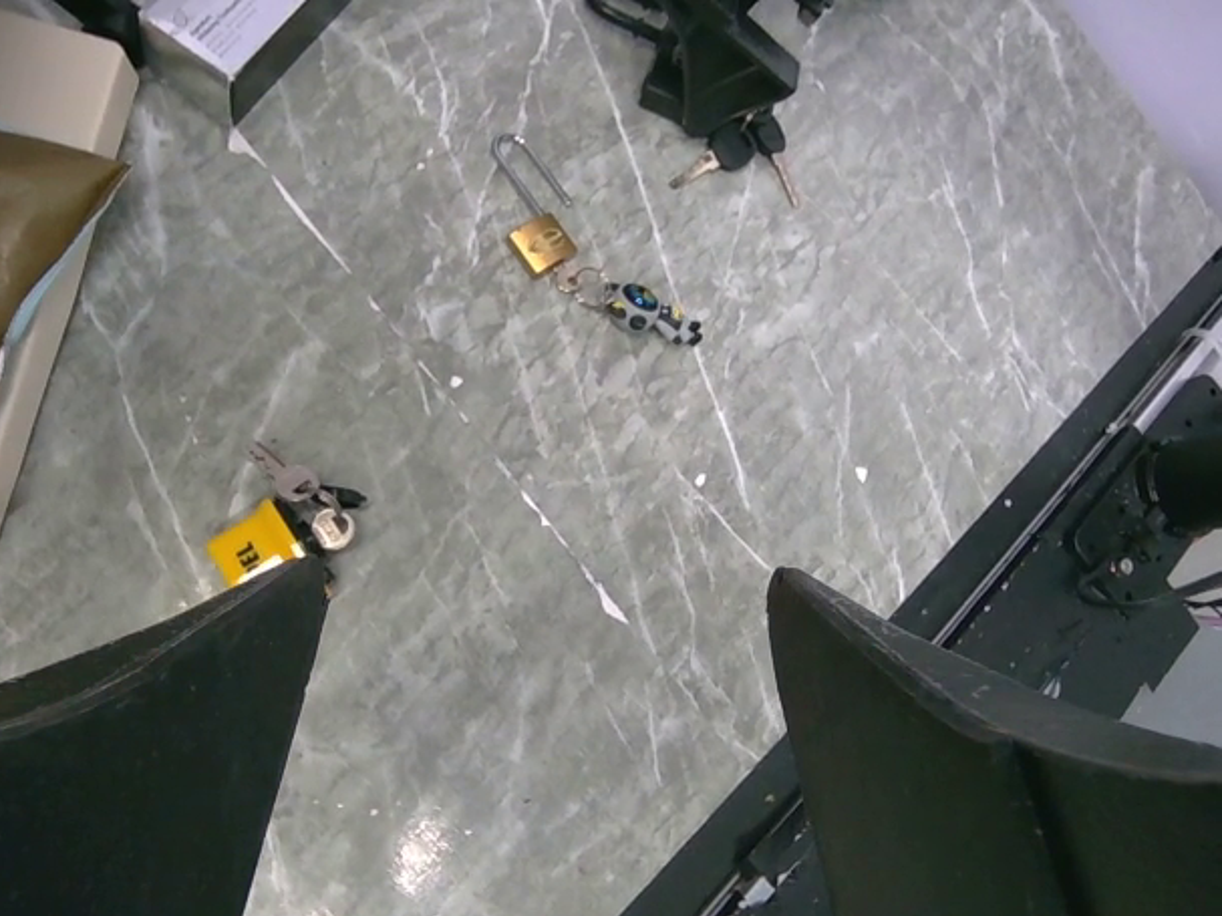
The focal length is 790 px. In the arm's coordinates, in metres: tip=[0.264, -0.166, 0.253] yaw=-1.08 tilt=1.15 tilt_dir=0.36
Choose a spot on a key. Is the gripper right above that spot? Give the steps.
Key: at (731, 149)
Spot straight below the gripper: (415, 643)
Gap right in the image ≈ 0.168 m
Gap up in the image ≈ 0.299 m
Image right, in the arm's axes = (cos(yaw), sin(yaw)) = (cos(-1.08), sin(-1.08)) = (0.471, -0.882)
Image up, in the arm's axes = (-sin(yaw), cos(yaw)) = (0.882, 0.471)
Move = gap right × image right + gap up × image up = 0.168 × (0.471, -0.882) + 0.299 × (0.882, 0.471) = (0.343, -0.007) m
New position = tip + move = (0.264, -0.166) + (0.343, -0.007) = (0.607, -0.173) m
Length of the move = √(0.343² + (-0.007)²) = 0.343 m
Lined up (within 0.02 m)? 0.343 ≥ 0.02, so no
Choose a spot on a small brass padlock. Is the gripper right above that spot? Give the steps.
Small brass padlock: at (540, 242)
Spot straight below the gripper: (415, 643)
Gap right in the image ≈ 0.051 m
Gap up in the image ≈ 0.213 m
Image right, in the arm's axes = (cos(yaw), sin(yaw)) = (cos(-1.08), sin(-1.08)) = (0.471, -0.882)
Image up, in the arm's axes = (-sin(yaw), cos(yaw)) = (0.882, 0.471)
Move = gap right × image right + gap up × image up = 0.051 × (0.471, -0.882) + 0.213 × (0.882, 0.471) = (0.212, 0.055) m
New position = tip + move = (0.264, -0.166) + (0.212, 0.055) = (0.476, -0.111) m
Length of the move = √(0.212² + 0.055²) = 0.219 m
Lined up (within 0.02 m)? 0.219 ≥ 0.02, so no
